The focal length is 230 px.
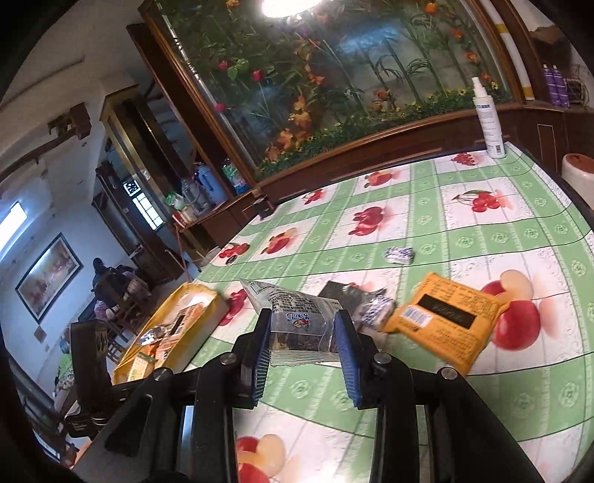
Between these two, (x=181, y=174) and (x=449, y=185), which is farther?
(x=181, y=174)

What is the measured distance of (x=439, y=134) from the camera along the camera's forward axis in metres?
0.874

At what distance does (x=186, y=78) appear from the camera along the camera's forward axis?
1.098m

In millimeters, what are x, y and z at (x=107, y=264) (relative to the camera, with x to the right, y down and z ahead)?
(-4200, 178, 3561)

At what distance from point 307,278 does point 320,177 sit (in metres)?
1.102

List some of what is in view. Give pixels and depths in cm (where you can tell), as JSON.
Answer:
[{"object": "orange cracker pack", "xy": [446, 316], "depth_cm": 16.1}, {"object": "tray", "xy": [171, 314]}, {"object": "white spray bottle", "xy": [489, 119]}, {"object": "clear snack bag", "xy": [297, 314]}, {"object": "flower-painted glass panel", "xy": [334, 74]}]

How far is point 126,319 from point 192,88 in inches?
123.82

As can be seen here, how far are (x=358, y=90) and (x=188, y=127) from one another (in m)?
1.243

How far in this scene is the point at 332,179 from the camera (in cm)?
129.7

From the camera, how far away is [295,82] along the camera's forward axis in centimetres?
102.1

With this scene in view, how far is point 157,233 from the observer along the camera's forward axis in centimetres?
357.0

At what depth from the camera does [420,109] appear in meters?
0.877

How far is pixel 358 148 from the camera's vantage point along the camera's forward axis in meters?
1.111

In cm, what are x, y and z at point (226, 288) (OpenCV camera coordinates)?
(-16.1, 6.8, 46.0)

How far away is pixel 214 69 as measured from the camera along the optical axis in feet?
3.522

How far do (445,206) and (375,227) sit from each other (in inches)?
4.78

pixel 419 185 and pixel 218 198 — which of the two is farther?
pixel 218 198

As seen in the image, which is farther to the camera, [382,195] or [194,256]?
[194,256]
